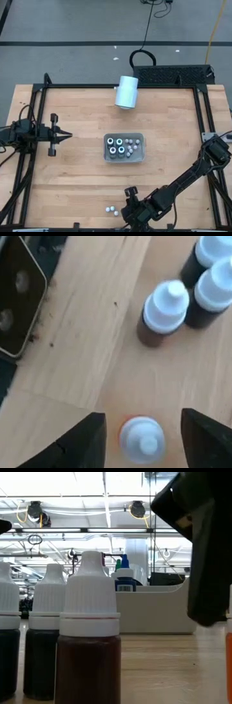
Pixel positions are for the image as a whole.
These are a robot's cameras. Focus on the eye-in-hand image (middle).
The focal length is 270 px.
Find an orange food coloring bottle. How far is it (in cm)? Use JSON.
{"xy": [141, 440], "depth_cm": 10.2}
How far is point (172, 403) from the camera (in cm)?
13.6
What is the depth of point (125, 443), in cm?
10.9
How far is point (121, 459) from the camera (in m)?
0.131
